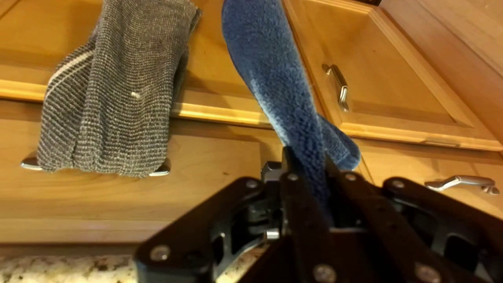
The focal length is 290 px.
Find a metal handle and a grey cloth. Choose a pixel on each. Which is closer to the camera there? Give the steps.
Metal handle: pixel (332, 69), depth ≈ 49.2 cm
Grey cloth: pixel (116, 81), depth ≈ 28.5 cm
Depths: 28.5 < 49.2
Answer: grey cloth
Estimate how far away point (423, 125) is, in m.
0.479
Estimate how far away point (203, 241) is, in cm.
9.0
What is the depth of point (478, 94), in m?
0.567
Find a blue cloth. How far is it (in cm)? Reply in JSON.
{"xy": [297, 118], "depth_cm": 15.5}
